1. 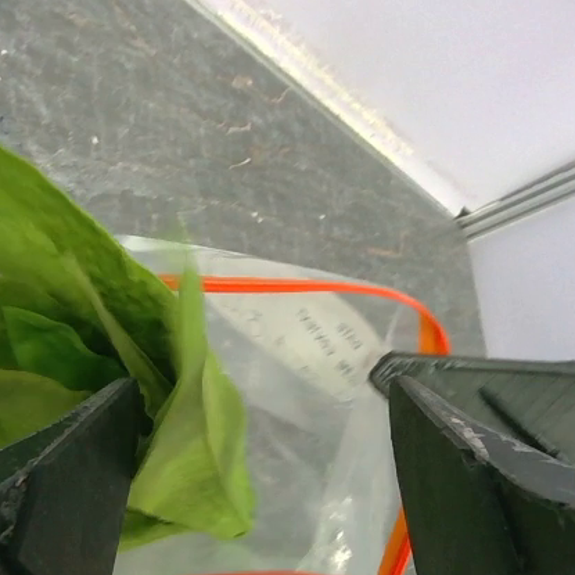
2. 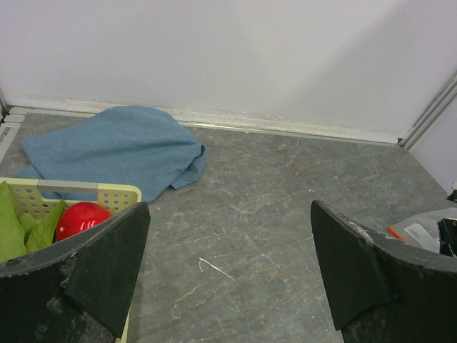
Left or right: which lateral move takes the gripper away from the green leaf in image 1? right
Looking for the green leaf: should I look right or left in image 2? left
